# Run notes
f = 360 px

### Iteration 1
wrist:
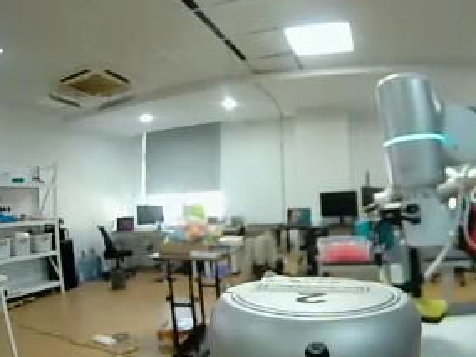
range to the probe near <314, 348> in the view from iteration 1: 0.2 feet.

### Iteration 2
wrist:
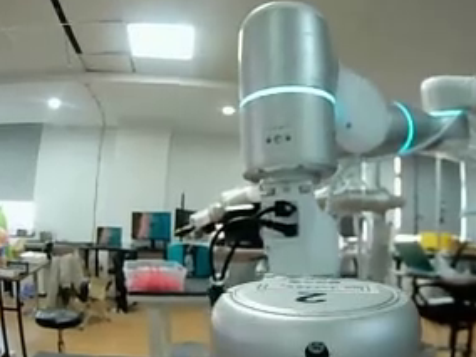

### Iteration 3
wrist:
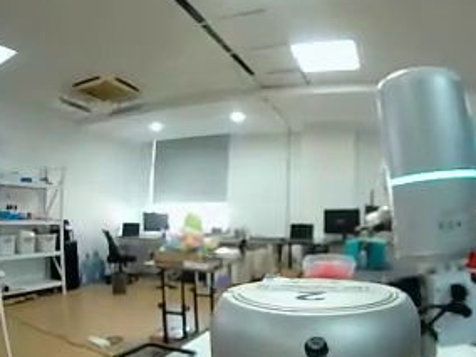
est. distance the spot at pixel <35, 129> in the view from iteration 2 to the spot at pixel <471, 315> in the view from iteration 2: 17.7 feet.
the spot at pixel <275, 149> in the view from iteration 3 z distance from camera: 16.9 feet.
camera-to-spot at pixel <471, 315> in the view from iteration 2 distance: 6.0 feet.
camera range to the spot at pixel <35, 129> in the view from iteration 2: 14.6 feet.
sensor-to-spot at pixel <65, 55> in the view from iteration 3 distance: 10.4 feet.
